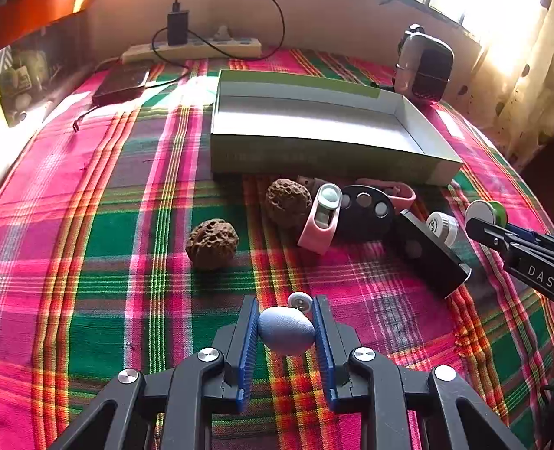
camera-to-open box at (328, 123) distance	277 mm.
measured distance the surface at (313, 131) to the open box at (328, 123)	30 mm.
the surface at (333, 213) depth (from camera)	167 mm.
closer one (the surface at (486, 89), the surface at (313, 131))	The surface at (313, 131).
depth offset the surface at (476, 384) relative to the surface at (240, 332)	29 mm.
the surface at (476, 384) to the surface at (225, 201) straight line	219 mm.
the surface at (422, 229) distance to camera	159 mm.
